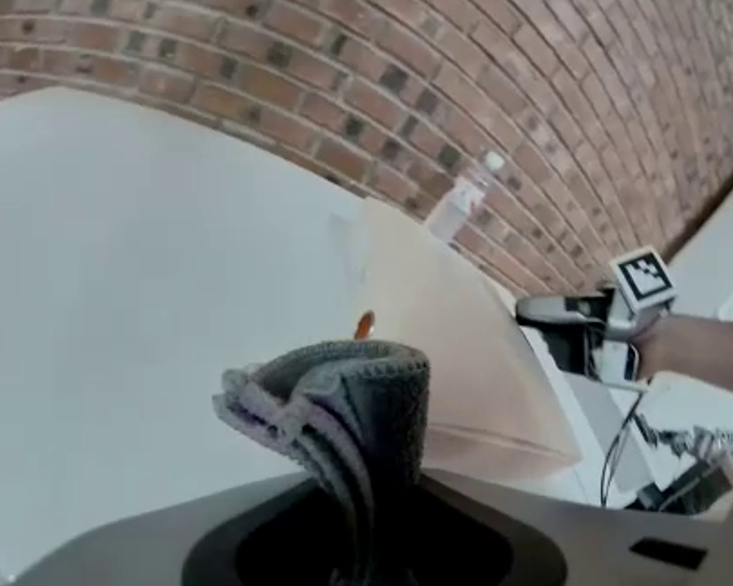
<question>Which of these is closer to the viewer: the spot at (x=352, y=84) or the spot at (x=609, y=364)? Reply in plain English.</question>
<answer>The spot at (x=609, y=364) is nearer.</answer>
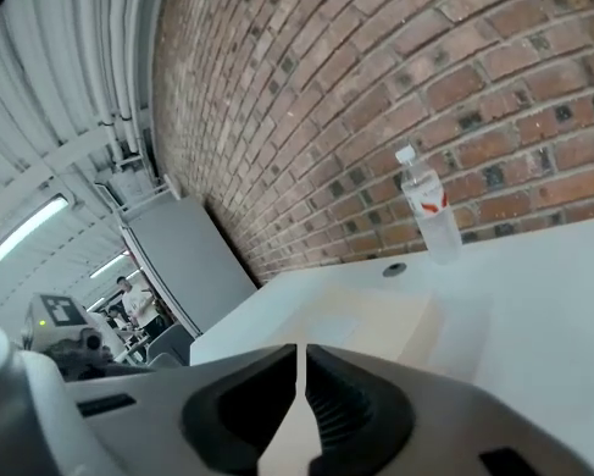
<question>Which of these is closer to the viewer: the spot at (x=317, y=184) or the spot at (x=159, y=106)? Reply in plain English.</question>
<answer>The spot at (x=317, y=184) is nearer.</answer>
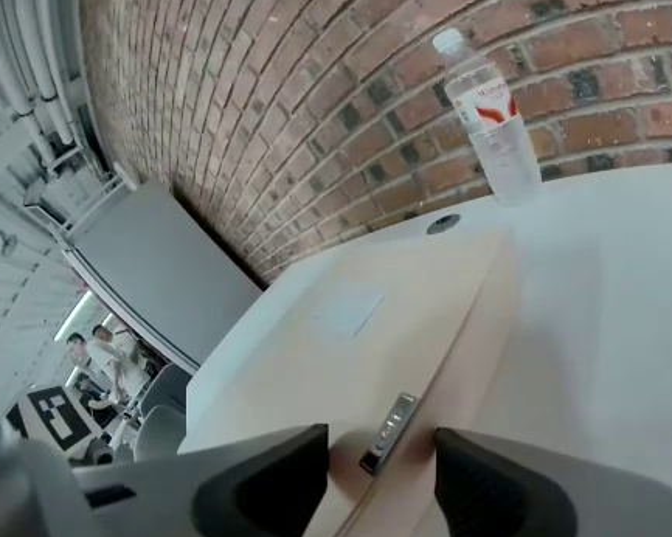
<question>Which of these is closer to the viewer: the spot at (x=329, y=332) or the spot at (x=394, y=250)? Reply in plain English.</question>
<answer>The spot at (x=329, y=332) is nearer.</answer>
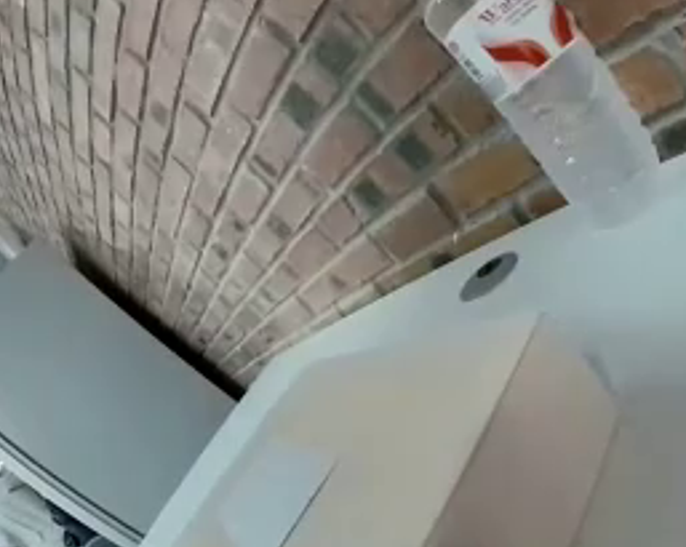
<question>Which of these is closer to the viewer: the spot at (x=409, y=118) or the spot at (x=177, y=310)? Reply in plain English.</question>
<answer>The spot at (x=409, y=118) is nearer.</answer>
